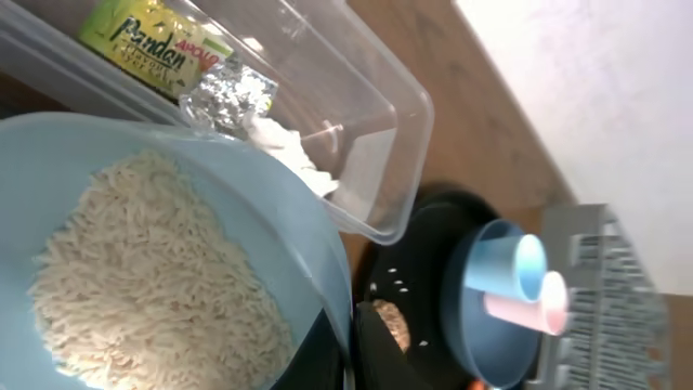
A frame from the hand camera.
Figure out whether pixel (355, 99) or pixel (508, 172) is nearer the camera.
pixel (355, 99)
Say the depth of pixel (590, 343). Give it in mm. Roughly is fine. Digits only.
501
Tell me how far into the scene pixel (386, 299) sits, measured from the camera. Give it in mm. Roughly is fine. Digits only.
366
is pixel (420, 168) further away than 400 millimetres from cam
No
